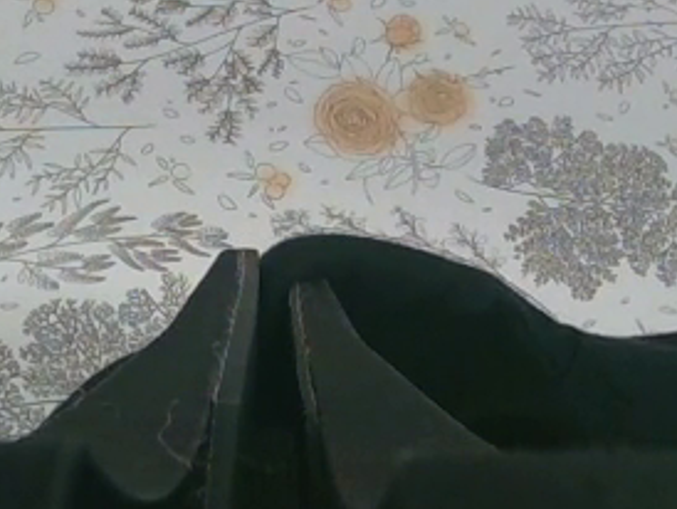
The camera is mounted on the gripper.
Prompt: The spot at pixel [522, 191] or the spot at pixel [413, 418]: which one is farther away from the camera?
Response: spot at pixel [522, 191]

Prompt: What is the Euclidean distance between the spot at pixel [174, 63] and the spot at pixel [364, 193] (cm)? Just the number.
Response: 10.4

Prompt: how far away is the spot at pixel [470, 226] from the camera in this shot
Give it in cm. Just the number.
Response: 42.8

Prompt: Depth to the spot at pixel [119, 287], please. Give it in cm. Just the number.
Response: 38.6

